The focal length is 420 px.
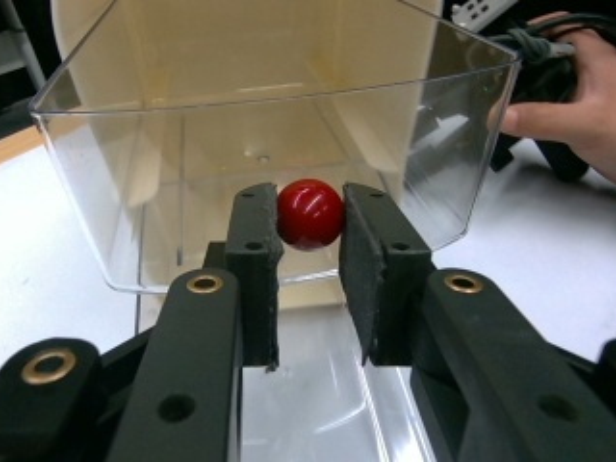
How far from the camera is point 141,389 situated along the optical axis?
0.170 ft

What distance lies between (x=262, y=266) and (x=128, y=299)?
0.215 m

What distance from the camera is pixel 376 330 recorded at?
0.291ft

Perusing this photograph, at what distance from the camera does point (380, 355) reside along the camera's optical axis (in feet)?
0.299

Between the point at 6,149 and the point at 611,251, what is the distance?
558 mm

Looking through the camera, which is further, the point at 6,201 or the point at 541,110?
the point at 6,201

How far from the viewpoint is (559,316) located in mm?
260

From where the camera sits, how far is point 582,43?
291mm

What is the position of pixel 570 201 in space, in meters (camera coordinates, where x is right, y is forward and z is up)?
(0.208, 0.344, 0.024)

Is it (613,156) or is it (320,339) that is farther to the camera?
(613,156)

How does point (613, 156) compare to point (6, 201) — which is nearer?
point (613, 156)

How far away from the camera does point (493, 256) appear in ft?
0.974

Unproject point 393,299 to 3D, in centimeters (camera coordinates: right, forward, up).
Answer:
(1.7, 8.6, -1.4)

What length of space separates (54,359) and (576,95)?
0.336m

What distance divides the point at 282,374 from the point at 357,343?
0.154 feet

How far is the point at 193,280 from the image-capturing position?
7.6 cm

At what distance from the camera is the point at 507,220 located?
32.6 cm

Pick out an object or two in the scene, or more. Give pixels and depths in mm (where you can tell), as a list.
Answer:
- clear drawer [420,145]
- red knob [310,212]: 108 mm
